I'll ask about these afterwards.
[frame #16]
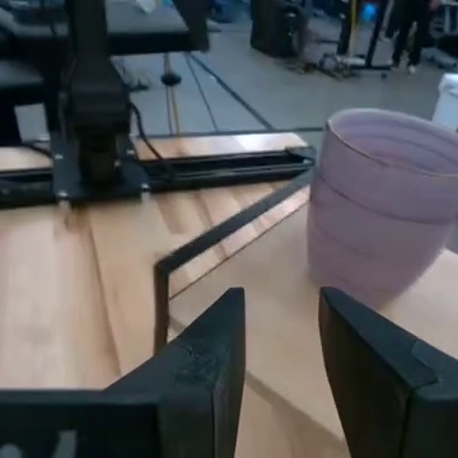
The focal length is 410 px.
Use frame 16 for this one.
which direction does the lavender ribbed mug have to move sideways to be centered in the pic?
Left.

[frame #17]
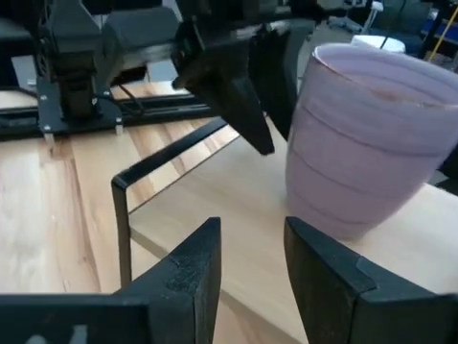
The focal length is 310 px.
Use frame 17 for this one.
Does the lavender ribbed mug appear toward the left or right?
Right.

